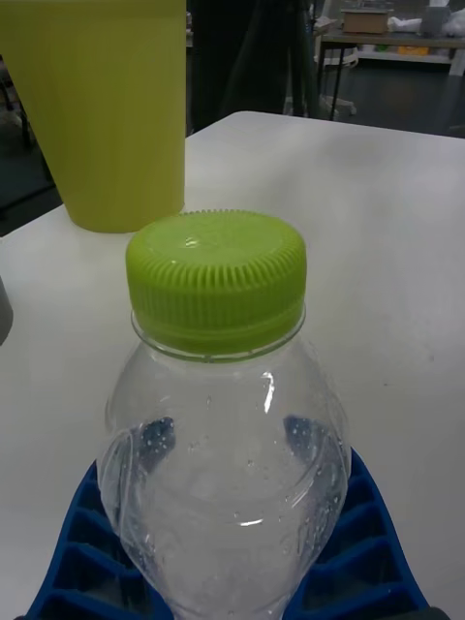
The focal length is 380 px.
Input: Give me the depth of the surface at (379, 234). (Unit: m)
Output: 0.471 m
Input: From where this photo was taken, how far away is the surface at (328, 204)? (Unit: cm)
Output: 53.2 cm
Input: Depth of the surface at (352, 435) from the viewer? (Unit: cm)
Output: 26.8 cm
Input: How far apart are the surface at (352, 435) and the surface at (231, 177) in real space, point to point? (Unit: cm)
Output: 45.6 cm
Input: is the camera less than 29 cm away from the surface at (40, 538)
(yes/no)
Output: yes
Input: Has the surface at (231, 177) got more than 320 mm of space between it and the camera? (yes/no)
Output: yes
